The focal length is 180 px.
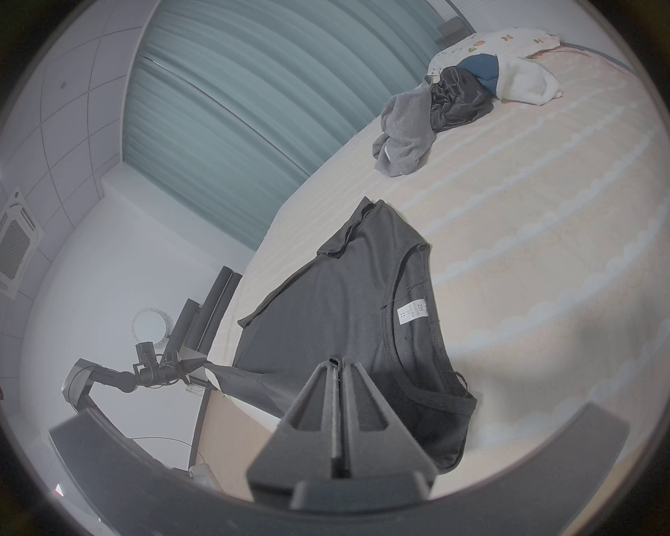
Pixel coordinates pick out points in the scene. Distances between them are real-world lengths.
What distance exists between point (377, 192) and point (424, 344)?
33.5cm

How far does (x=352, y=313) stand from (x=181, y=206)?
293.7cm

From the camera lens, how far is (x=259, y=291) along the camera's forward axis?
0.647 metres

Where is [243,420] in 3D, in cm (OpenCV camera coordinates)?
(-69.5, 117.4, 104.0)

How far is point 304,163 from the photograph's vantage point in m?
1.493

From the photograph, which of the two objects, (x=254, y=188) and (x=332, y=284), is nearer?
(x=332, y=284)

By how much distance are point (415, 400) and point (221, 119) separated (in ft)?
6.914

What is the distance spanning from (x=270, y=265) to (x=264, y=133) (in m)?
1.353

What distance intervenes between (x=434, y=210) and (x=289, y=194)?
1.800 meters

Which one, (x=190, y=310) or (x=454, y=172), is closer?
(x=454, y=172)

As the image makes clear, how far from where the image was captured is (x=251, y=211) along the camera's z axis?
6.740 feet

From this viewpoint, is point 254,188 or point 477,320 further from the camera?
point 254,188

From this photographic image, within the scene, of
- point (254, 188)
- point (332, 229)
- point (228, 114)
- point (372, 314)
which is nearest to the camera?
point (372, 314)

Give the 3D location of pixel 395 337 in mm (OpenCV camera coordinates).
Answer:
(65, 73, 178)

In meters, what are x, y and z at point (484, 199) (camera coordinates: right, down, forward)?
(0.186, -0.085, 0.175)

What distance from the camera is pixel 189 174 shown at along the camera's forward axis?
5.366 feet

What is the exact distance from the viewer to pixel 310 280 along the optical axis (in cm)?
39.1

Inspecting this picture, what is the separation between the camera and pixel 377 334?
0.197 metres

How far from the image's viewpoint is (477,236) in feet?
0.543

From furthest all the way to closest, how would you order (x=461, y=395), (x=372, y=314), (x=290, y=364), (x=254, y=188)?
(x=254, y=188), (x=290, y=364), (x=372, y=314), (x=461, y=395)

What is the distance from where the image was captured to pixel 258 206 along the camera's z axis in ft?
6.474

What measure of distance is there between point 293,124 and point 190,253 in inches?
82.05

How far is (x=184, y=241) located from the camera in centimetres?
197.2
